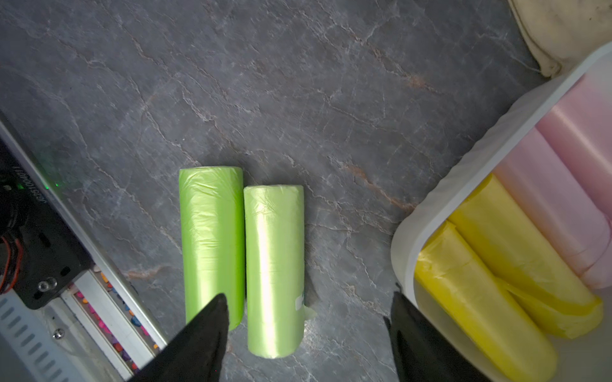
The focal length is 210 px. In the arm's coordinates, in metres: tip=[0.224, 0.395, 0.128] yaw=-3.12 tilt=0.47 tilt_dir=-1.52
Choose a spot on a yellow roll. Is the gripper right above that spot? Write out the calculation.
Yellow roll: at (451, 272)
Spot straight below the gripper: (309, 243)
Offset right in the image: about 0.108 m
Offset up in the image: about -0.008 m
Image right, in the arm's axes = (cos(yaw), sin(yaw)) = (cos(-3.12), sin(-3.12)) = (-1.000, -0.022)
Image up, in the arm's axes = (-sin(yaw), cos(yaw)) = (0.022, -1.000)
Move = offset right * image right + offset up * image up = 0.108 * (-1.000, -0.022) + (-0.008) * (0.022, -1.000) = (-0.108, 0.006) m
Goal = tip + move = (0.224, 0.395) + (-0.108, 0.006) = (0.116, 0.401) m
Length of the move = sqrt((-0.108)^2 + 0.006^2) = 0.108 m
Lined up (within 0.02 m)? 0.108 >= 0.02, so no
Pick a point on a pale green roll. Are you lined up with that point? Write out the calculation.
Pale green roll: at (273, 203)
Spot straight below the gripper: (309, 243)
Offset right in the image: about -0.029 m
Offset up in the image: about 0.039 m
Image right, in the arm's axes = (cos(yaw), sin(yaw)) = (cos(-3.12), sin(-3.12)) = (-1.000, -0.022)
Image up, in the arm's axes = (-sin(yaw), cos(yaw)) = (0.022, -1.000)
Move = offset right * image right + offset up * image up = -0.029 * (-1.000, -0.022) + 0.039 * (0.022, -1.000) = (0.030, -0.038) m
Goal = tip + move = (0.224, 0.395) + (0.030, -0.038) = (0.254, 0.357) m
Length of the move = sqrt(0.030^2 + (-0.038)^2) = 0.048 m
Lined up (within 0.02 m)? 0.048 >= 0.02, so no
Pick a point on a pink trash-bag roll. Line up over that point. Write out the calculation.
Pink trash-bag roll: at (532, 173)
Spot straight below the gripper: (309, 243)
Offset right in the image: about 0.169 m
Offset up in the image: about 0.063 m
Image right, in the arm's axes = (cos(yaw), sin(yaw)) = (cos(-3.12), sin(-3.12)) = (-1.000, -0.022)
Image up, in the arm's axes = (-sin(yaw), cos(yaw)) = (0.022, -1.000)
Move = offset right * image right + offset up * image up = 0.169 * (-1.000, -0.022) + 0.063 * (0.022, -1.000) = (-0.168, -0.067) m
Goal = tip + move = (0.224, 0.395) + (-0.168, -0.067) = (0.056, 0.328) m
Length of the move = sqrt((-0.168)^2 + (-0.067)^2) = 0.181 m
Lined up before moving (within 0.02 m)? 0.181 >= 0.02, so no
